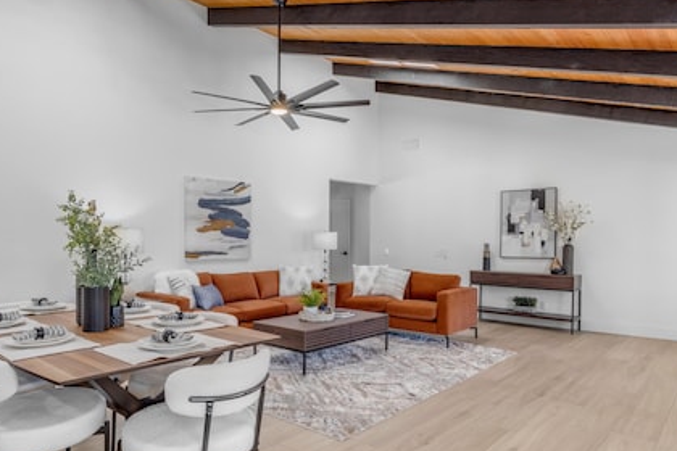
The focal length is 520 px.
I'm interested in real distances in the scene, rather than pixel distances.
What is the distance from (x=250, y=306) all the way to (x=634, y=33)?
4.40 m

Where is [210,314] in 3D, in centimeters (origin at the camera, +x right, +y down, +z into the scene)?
(-76, 53, 299)

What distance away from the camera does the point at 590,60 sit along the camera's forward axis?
14.8 ft

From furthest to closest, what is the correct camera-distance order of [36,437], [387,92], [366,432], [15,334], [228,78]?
1. [387,92]
2. [228,78]
3. [366,432]
4. [15,334]
5. [36,437]

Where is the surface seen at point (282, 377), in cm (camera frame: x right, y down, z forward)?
(-52, 140, 470)

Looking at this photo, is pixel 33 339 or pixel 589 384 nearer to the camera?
pixel 33 339

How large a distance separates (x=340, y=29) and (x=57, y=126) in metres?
3.04

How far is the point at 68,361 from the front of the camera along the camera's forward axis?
2.04m

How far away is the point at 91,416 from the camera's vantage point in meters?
2.24

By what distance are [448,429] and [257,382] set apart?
80.4 inches

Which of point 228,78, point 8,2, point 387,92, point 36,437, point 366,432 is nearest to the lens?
point 36,437

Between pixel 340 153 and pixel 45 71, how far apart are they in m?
4.73

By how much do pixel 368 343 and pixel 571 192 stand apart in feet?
12.2

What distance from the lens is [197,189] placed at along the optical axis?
6.45 metres

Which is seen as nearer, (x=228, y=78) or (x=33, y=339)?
(x=33, y=339)

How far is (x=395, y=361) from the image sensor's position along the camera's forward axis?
534cm

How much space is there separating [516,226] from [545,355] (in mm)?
2507

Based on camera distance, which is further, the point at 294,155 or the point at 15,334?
the point at 294,155

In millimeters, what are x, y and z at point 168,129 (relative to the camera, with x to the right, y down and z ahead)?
(-2037, -1139, 6148)

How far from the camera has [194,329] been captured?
268 cm

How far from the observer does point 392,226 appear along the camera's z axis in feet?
30.4

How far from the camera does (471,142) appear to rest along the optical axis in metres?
8.38

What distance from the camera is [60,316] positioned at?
3054 millimetres
